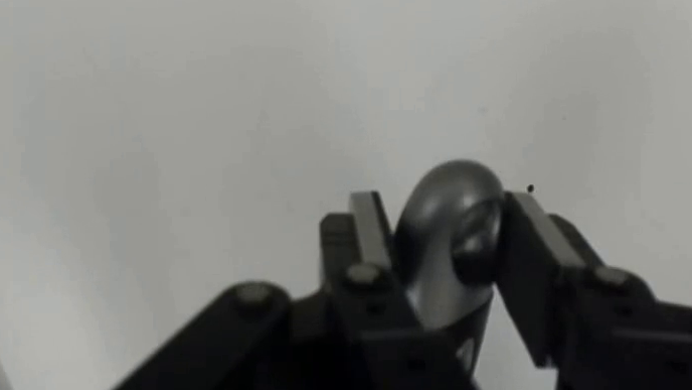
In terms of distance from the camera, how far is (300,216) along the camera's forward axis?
0.302 m

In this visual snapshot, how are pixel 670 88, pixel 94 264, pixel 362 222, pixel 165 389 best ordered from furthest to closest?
pixel 94 264 → pixel 670 88 → pixel 362 222 → pixel 165 389

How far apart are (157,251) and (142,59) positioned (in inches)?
3.20

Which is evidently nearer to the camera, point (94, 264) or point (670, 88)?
point (670, 88)

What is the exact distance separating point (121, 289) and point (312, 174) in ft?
0.330

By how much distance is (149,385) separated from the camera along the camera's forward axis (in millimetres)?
99

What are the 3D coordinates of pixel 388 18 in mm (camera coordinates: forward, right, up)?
(277, 16, 67)

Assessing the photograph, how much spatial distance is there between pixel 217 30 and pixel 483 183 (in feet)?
0.523

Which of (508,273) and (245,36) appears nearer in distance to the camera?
(508,273)

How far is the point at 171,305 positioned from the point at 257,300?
21.2 cm

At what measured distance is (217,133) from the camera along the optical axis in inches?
11.68

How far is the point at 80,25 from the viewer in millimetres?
292

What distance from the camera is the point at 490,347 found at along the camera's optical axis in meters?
0.310

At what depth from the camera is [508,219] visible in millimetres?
168

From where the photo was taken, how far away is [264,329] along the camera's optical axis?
0.113 metres

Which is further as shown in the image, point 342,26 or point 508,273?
point 342,26

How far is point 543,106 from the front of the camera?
0.281m

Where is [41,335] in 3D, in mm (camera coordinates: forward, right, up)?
(330, -138, -63)

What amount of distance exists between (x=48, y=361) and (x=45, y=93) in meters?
0.123

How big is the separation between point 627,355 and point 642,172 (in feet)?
0.644

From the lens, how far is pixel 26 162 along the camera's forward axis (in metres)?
0.310

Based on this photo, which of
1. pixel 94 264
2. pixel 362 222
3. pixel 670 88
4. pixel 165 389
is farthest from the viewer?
pixel 94 264

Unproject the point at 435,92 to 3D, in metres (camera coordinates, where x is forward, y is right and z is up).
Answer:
(0.283, 0.034, 0.039)
